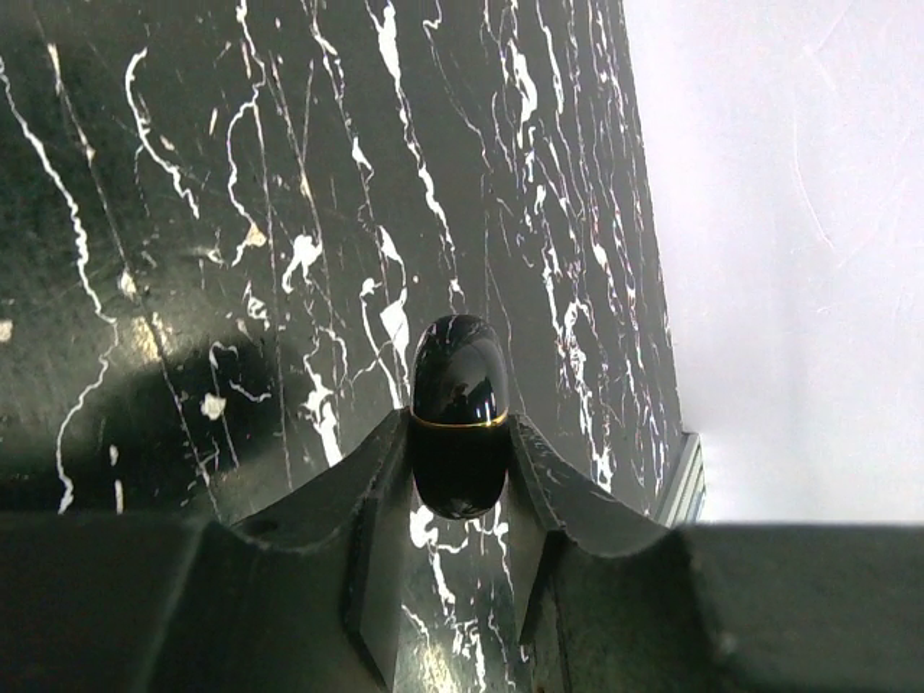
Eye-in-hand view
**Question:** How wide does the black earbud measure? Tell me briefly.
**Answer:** 22 millimeters, roughly.

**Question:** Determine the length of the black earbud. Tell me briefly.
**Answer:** around 49 millimeters

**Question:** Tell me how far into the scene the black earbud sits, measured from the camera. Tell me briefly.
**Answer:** I'd estimate 125 millimeters.

